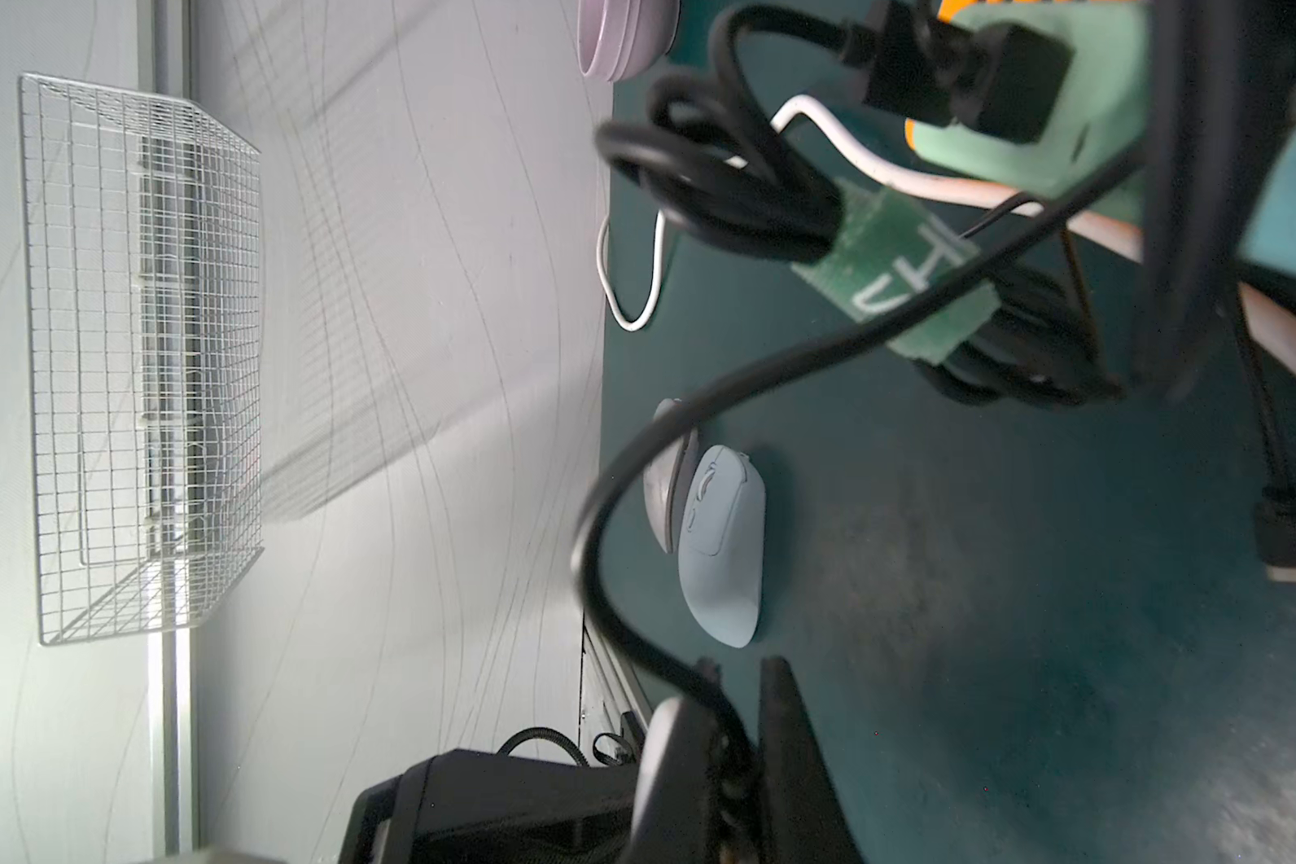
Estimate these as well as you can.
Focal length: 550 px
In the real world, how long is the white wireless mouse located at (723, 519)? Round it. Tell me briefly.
Around 10 centimeters, longest side.

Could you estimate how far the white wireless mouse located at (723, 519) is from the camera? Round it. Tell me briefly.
About 29 centimeters.

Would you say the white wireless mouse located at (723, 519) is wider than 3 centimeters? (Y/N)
Y

